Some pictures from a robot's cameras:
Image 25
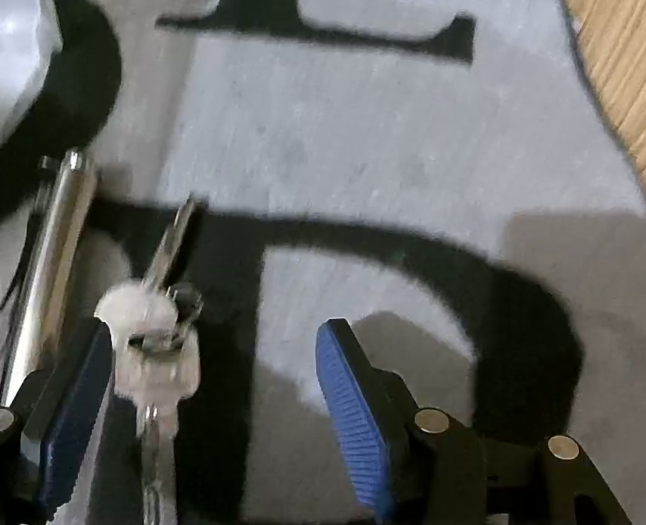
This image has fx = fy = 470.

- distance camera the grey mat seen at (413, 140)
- The camera is 18.6 centimeters from the grey mat seen at (413, 140).
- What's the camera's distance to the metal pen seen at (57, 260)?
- It's 12.4 centimeters away.
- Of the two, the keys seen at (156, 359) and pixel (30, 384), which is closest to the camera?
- Pixel (30, 384) sits closer.
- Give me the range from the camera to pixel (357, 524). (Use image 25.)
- Depth: 11.5 centimeters.
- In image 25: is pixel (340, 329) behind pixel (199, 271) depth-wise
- No.
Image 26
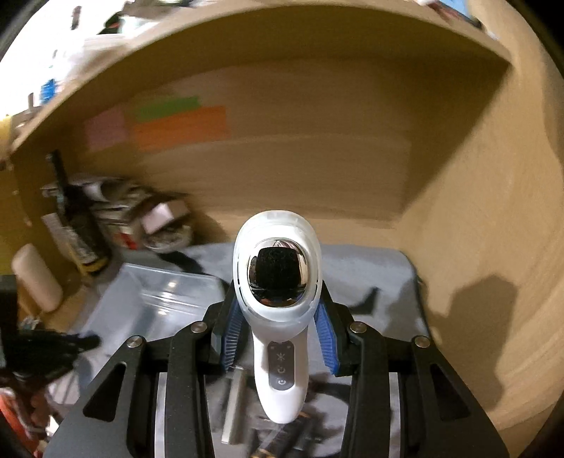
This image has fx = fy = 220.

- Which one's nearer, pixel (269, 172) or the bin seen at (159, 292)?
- The bin seen at (159, 292) is closest.
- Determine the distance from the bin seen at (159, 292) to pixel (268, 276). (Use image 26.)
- Looks like 28.5 centimeters.
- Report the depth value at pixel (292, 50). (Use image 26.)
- I'd say 24.0 centimeters.
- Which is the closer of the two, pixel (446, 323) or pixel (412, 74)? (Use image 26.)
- The closer one is pixel (446, 323).
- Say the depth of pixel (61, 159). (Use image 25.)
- The camera is 15.0 centimeters from pixel (61, 159).
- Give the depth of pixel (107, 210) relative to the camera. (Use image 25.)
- About 14.6 centimeters from the camera.
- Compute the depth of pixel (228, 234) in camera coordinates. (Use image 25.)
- It's 15.1 centimeters away.
